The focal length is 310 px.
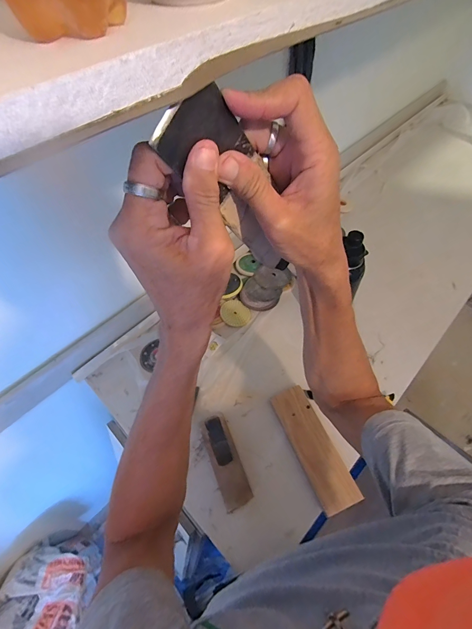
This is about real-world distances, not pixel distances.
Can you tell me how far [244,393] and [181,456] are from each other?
398mm

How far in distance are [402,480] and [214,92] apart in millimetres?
336

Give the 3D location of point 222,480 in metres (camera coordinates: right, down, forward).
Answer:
(-0.026, 0.305, 0.566)

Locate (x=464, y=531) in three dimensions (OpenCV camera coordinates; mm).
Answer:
(162, 154, 219)

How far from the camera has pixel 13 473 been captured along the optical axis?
1025mm

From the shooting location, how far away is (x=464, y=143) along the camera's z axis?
1.282 metres

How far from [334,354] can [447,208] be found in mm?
1286

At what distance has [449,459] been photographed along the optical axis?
11.22 inches

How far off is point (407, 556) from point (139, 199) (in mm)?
298

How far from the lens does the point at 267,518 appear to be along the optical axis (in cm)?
54.3

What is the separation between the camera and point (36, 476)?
3.525ft

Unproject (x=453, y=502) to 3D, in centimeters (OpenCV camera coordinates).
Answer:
(17.1, 14.7, 24.2)

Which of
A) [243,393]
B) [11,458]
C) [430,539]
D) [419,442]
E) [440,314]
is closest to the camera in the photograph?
[430,539]

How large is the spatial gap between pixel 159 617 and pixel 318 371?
25.5 cm

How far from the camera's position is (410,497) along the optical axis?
273 millimetres

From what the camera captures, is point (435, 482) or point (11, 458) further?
point (11, 458)

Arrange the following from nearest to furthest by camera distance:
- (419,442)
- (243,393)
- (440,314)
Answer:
(419,442) < (243,393) < (440,314)

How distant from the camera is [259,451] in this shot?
24.40 inches

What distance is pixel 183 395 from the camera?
0.251 m

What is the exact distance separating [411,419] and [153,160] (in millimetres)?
342

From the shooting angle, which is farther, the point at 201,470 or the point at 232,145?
the point at 201,470

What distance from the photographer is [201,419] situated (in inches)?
25.76

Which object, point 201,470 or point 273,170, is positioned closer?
point 273,170
